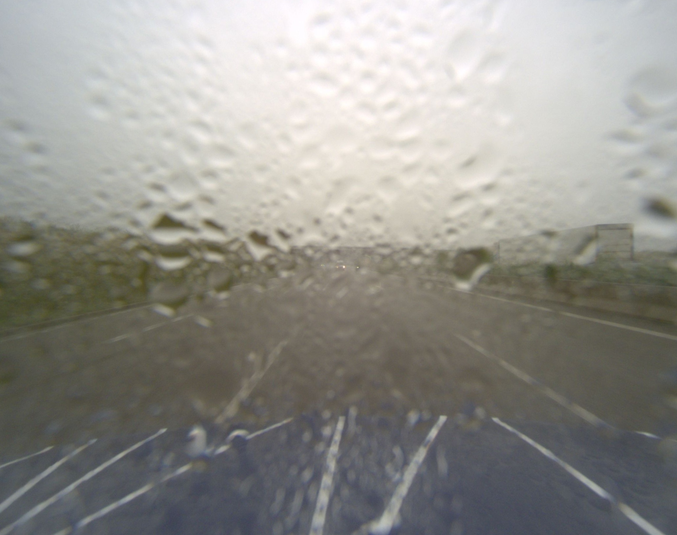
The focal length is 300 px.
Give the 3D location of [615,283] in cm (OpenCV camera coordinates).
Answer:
(792, 47, 843)

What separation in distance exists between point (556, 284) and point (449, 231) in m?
9.52

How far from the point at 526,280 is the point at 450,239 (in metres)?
11.1

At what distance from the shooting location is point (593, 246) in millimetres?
21616

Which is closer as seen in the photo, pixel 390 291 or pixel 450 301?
pixel 450 301

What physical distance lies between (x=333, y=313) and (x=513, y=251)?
1158 inches

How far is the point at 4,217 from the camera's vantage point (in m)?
24.9

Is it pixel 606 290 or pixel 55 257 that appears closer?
pixel 606 290

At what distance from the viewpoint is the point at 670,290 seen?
7.48 metres

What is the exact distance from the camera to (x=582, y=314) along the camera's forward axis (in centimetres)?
861

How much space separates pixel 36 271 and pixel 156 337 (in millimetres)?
12414

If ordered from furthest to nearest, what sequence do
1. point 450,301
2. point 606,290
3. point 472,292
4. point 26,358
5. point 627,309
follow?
point 472,292
point 450,301
point 606,290
point 627,309
point 26,358

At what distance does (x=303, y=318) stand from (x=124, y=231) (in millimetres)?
37368

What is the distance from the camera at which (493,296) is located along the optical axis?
43.3 ft

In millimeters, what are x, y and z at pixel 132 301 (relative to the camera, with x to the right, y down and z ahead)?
(-9857, 1654, 14452)

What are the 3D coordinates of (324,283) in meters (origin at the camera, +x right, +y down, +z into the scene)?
(-1.14, 1.35, 25.22)

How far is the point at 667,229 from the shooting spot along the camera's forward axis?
18809 millimetres

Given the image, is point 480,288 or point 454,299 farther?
point 480,288

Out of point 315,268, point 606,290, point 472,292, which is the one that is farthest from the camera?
point 472,292

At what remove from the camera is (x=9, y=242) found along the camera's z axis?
614 inches

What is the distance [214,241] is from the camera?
1998 inches

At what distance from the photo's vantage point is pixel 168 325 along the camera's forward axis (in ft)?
29.4

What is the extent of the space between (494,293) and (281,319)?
33.4ft
